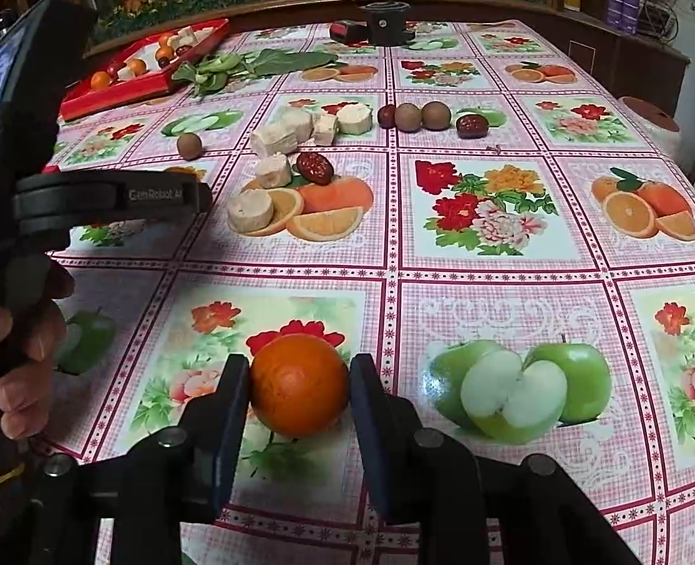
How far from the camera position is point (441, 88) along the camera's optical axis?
350mm

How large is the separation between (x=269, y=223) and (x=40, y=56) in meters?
0.157

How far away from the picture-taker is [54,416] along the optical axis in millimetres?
139

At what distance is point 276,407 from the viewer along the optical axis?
0.107 m

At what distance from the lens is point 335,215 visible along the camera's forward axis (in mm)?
224

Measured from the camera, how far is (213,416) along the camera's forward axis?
0.082 meters

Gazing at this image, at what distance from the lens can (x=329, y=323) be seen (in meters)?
0.175

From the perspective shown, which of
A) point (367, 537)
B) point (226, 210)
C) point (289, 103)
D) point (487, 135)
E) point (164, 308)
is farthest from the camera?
point (289, 103)

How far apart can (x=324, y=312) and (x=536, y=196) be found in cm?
15.7

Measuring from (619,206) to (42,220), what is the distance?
0.301 m

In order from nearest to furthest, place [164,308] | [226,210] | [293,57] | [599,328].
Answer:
[599,328] < [164,308] < [226,210] < [293,57]

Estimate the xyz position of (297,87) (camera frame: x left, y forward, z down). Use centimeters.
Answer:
(4.8, 36.6, -20.6)

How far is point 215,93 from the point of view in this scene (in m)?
0.383

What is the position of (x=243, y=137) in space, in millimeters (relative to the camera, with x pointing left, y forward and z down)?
(85, 297, -121)

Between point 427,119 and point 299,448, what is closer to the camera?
point 299,448

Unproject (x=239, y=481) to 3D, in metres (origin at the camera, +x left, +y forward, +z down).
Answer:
(0.038, 0.127, 0.076)

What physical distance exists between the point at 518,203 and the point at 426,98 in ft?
0.563

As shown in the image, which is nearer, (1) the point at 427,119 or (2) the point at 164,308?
(2) the point at 164,308

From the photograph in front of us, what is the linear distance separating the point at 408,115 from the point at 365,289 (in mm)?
163

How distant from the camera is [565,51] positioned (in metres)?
1.021

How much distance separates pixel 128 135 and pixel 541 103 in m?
0.422

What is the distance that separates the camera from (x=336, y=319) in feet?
0.578
